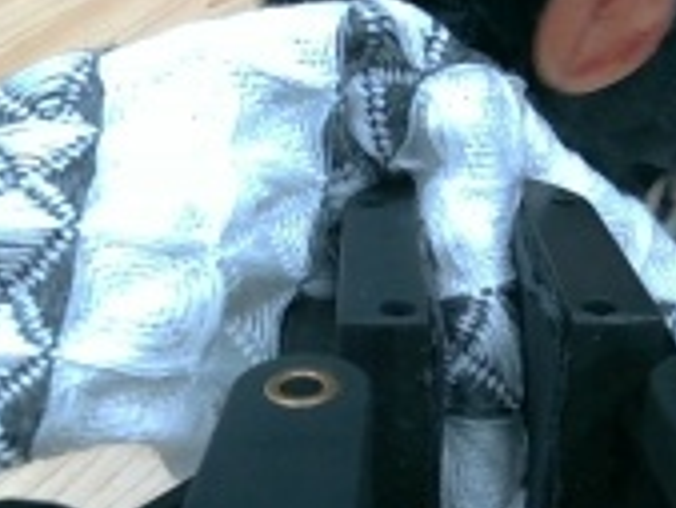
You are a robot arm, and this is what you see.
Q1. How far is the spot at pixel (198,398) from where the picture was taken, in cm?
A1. 10 centimeters

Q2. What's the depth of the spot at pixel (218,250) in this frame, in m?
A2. 0.10 meters

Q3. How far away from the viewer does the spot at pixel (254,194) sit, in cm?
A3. 10 centimeters

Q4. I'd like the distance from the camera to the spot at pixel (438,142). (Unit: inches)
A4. 4 inches

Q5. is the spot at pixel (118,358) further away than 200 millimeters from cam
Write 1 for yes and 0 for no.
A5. 0

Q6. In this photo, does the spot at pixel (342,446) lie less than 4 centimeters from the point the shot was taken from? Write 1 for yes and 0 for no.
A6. 0

